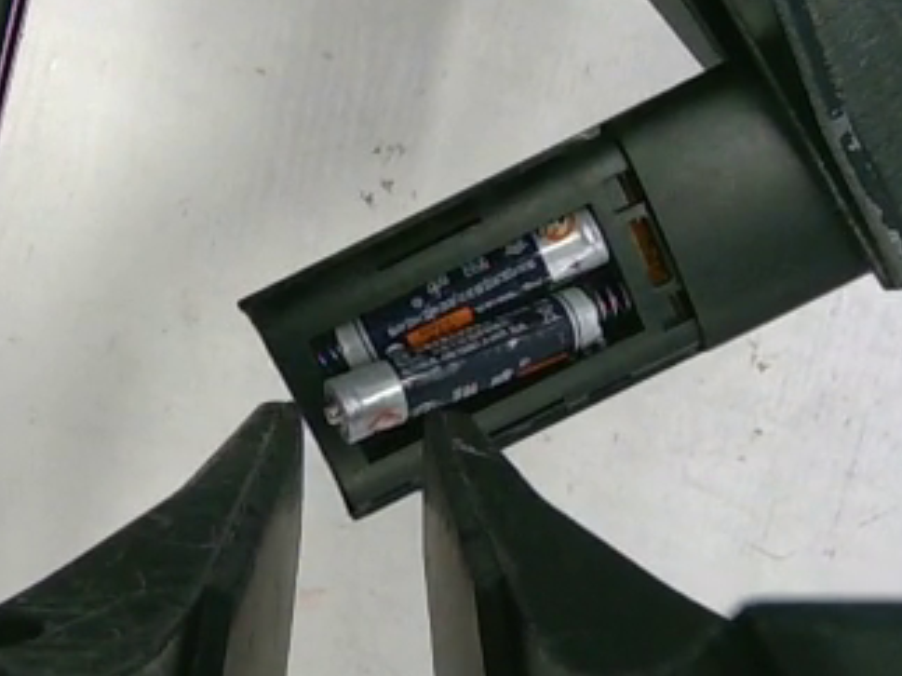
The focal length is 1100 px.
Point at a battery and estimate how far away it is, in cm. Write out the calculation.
Location: (568, 247)
Endpoints: (318, 362), (603, 232)
Size in pixels = sqrt((603 - 318)^2 + (362 - 232)^2) = 313 px
True size ≈ 4.6 cm
Depth = focal length * true size / size in pixels = 1100 * 4.6 / 313 = 16.2 cm
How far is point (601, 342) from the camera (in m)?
0.17
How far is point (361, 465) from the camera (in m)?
0.17
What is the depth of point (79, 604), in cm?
8.1
